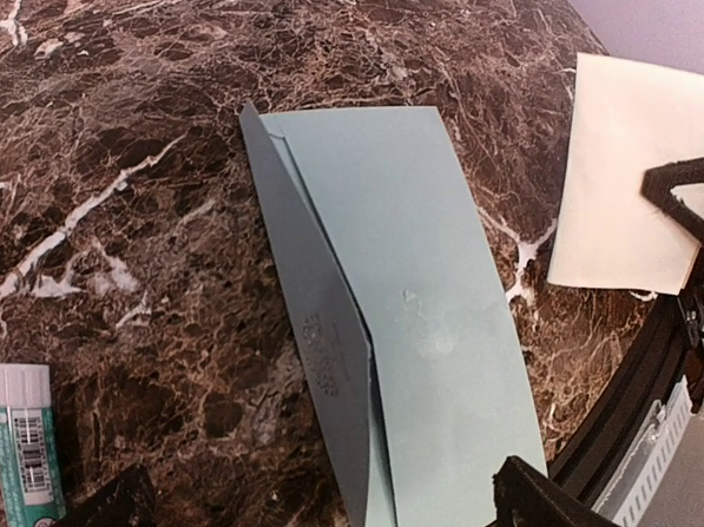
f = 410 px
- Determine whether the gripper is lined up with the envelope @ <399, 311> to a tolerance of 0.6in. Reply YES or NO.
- NO
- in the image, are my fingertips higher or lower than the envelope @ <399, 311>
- lower
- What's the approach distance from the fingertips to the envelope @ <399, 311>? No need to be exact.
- 4in
